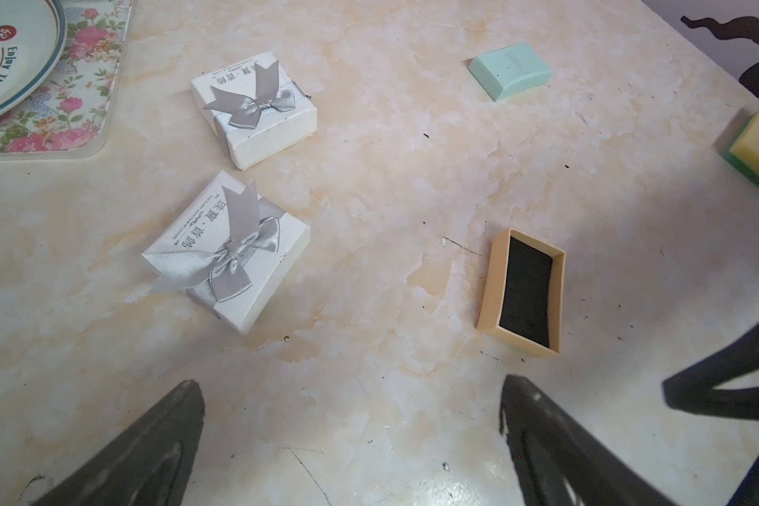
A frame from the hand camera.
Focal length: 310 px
In the left-right direction, how far is the floral tray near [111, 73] from the fingers? Use centimetres.
Left 21.2 cm.
hmm, the mint-green flat block... left of my hand or right?
Right.
to point at the plate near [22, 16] how must the gripper move in left right and up down
Use centimetres.
Left 28.6 cm, then up 11.3 cm.
how far away is the plate from the camera in this shot
Use centimetres.
27.4 cm.
Could you estimate how far the floral tray is from the camera? Use centimetres.
27.9 cm.
Tell me whether the hand should shift up or down, as the wrist camera sees it, to point at the floral tray.
Up.
